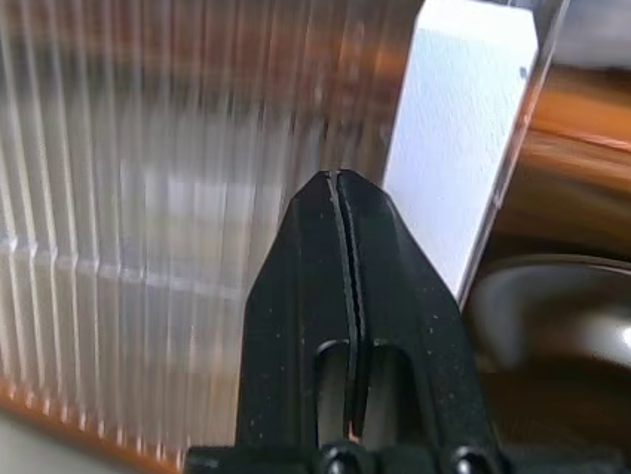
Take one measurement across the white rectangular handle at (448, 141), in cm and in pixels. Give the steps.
Real size ≈ 2.0 cm
Opposite edges: (393, 126), (503, 157)
Size in the image = √((503 - 393)² + (157 - 126)²) = 114 px
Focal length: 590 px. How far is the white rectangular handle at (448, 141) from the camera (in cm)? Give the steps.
Depth = focal length × real size / size in the image = 590 × 2.0 / 114 = 10.4 cm
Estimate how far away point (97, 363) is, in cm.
29.1
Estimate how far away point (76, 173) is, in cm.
23.9
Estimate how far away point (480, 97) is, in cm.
9.7
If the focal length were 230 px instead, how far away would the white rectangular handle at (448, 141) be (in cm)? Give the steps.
Depth = focal length × real size / size in the image = 230 × 2.0 / 114 = 4.0 cm
